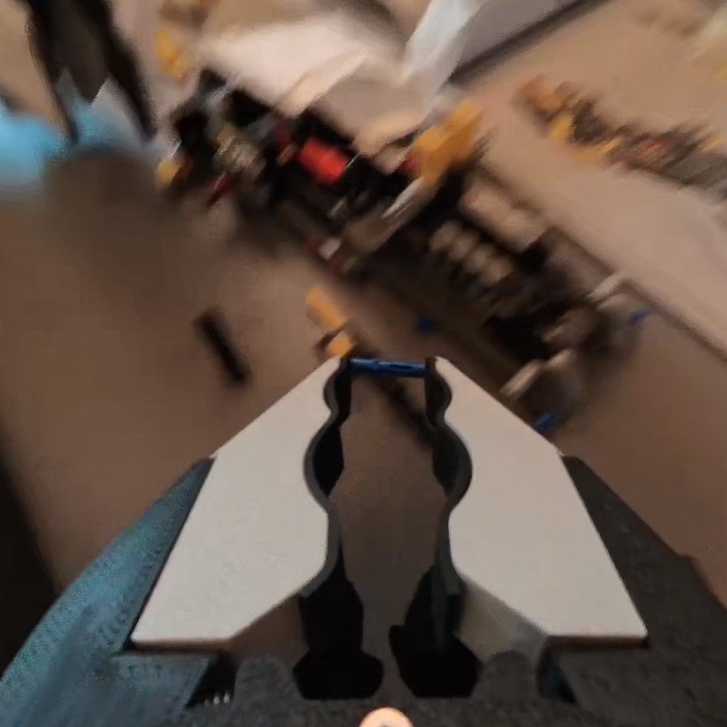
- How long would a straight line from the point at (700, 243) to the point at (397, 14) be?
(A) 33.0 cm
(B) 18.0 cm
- B
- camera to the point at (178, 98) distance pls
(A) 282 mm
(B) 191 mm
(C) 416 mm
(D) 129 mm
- A
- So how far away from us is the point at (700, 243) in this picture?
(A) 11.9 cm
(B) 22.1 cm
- B
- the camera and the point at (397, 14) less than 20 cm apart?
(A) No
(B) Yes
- A
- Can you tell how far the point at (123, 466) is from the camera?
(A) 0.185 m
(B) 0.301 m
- A
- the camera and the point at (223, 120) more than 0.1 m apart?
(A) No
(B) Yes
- B
